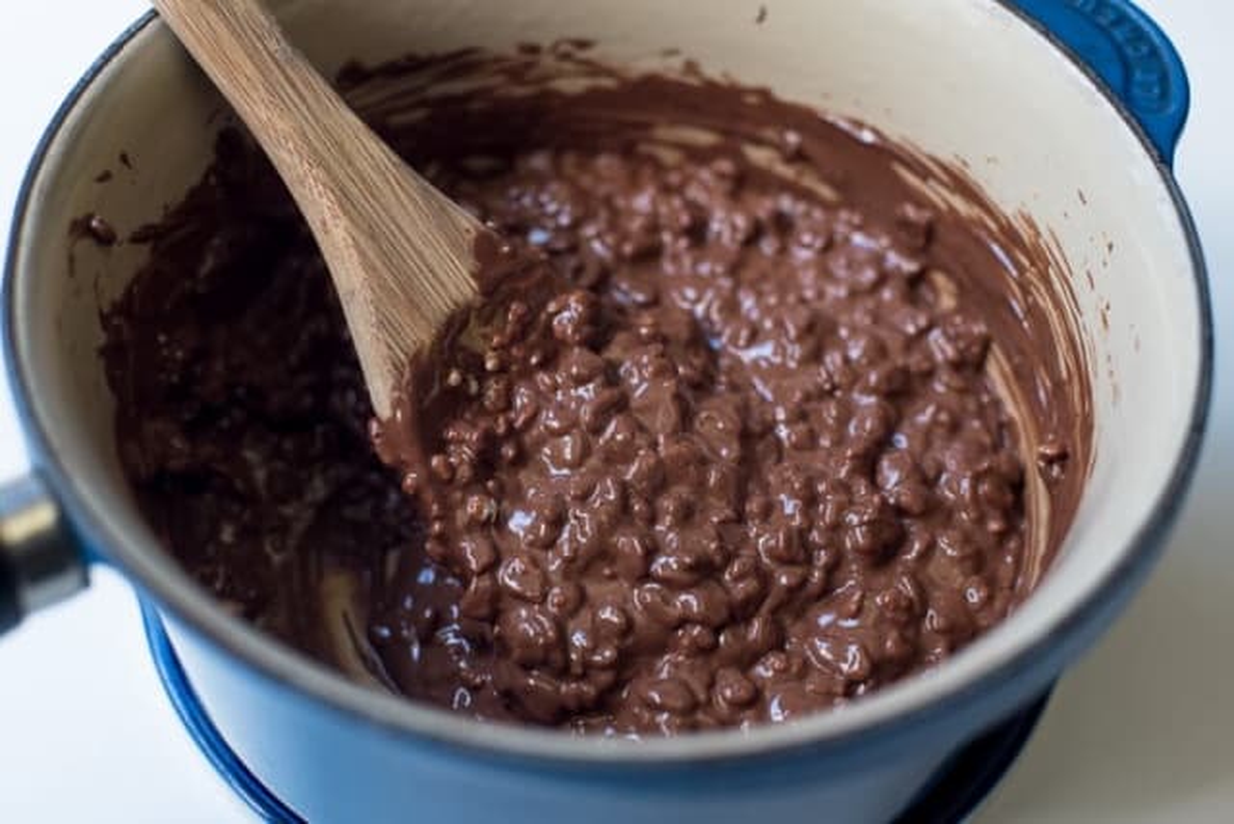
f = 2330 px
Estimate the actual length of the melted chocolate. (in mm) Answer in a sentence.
The physical length of the melted chocolate comes to roughly 165 millimeters.
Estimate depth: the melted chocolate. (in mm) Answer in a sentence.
In camera coordinates, the melted chocolate has a depth of 387 millimeters.
